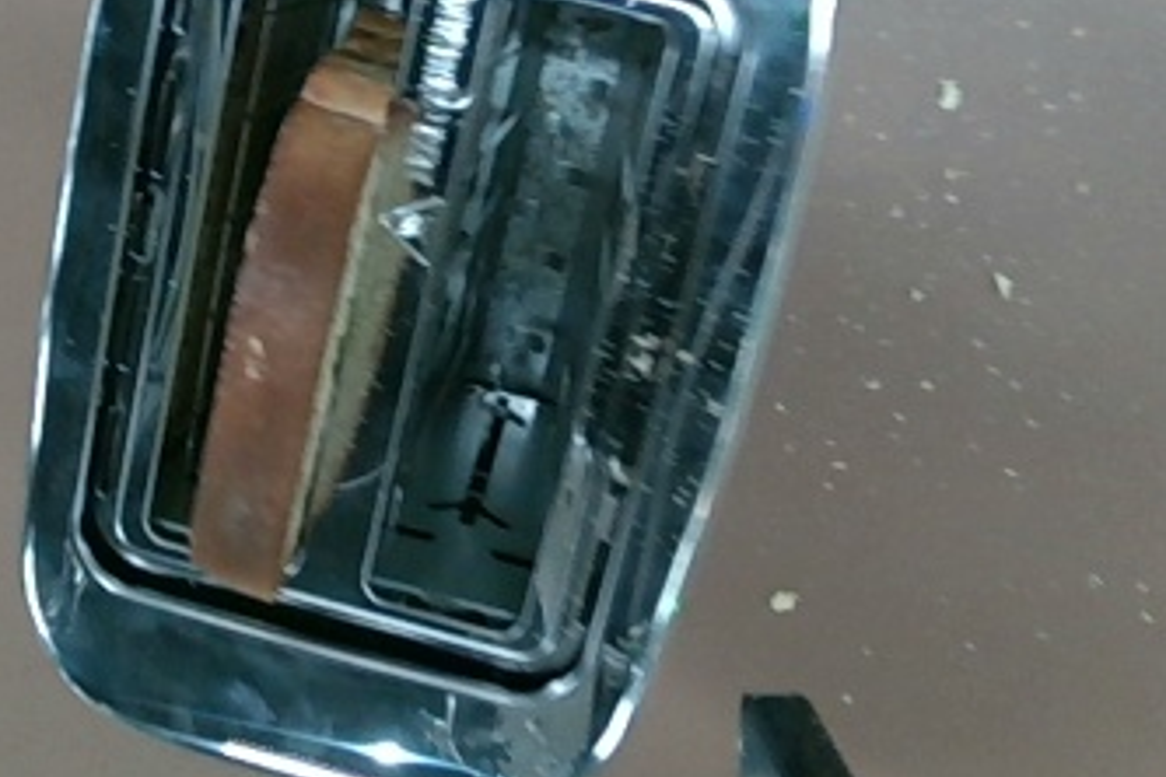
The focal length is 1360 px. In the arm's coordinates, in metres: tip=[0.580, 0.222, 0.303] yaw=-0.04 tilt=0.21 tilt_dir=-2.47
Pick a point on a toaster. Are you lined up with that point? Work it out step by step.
Toaster: pixel (435, 288)
Where the gripper would land: (493, 326)
Gap right in the image: about -0.011 m
Gap up in the image: about 0.014 m
Image right, in the arm's axes = (cos(yaw), sin(yaw)) = (cos(-0.04), sin(-0.04)) = (0.999, -0.040)
Image up, in the arm's axes = (-sin(yaw), cos(yaw)) = (0.040, 0.999)
Move = gap right * image right + gap up * image up = -0.011 * (0.999, -0.040) + 0.014 * (0.040, 0.999) = (-0.010, 0.014) m
Goal = tip + move = (0.580, 0.222) + (-0.010, 0.014) = (0.570, 0.236) m
Length of the move = sqrt((-0.010)^2 + 0.014^2) = 0.017 m
Lined up (within 0.02 m)? 0.017 < 0.02, so yes
